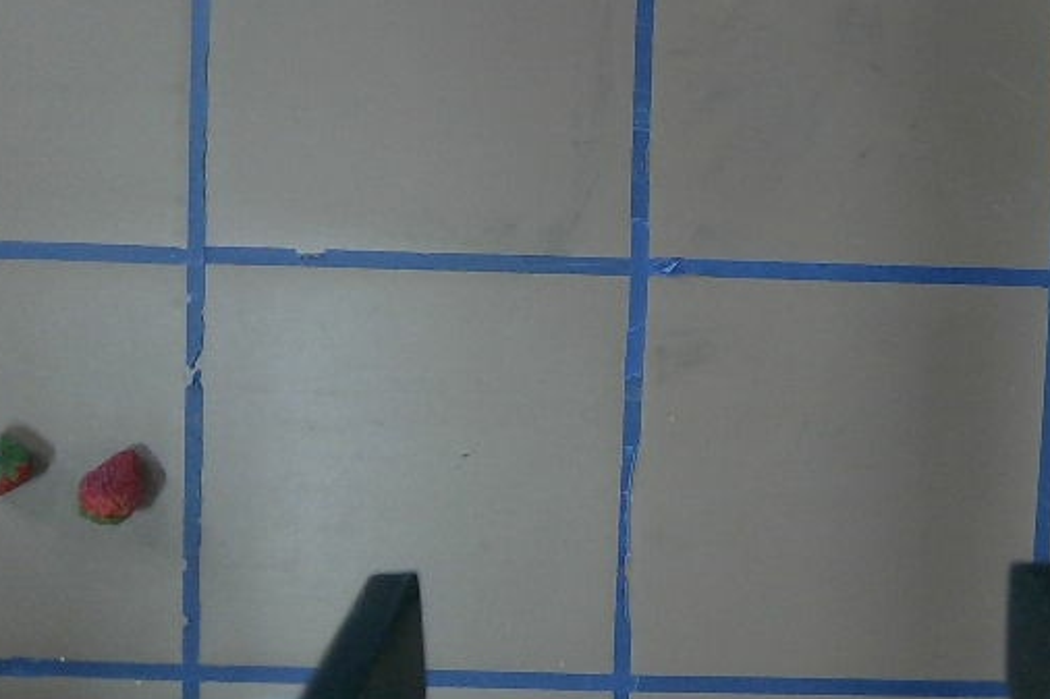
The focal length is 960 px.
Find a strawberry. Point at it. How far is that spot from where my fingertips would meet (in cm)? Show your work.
Where the fingertips would meet: pixel (709, 590), depth ≈ 16.0 cm
Strawberry: pixel (115, 490), depth ≈ 50.6 cm
Forward = object depth - fingertip depth = 50.6 - 16.0 = 34.6 cm
Right of the fingertips ≈ -28.7 cm
Down from the fingertips ≈ 7.2 cm
Distance = √(forward² + right² + down²) = √(34.6² + (-28.7)² + 7.2²) = 45.5 cm
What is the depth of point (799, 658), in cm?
54.0
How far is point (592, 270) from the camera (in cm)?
53.0
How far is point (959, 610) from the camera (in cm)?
54.1
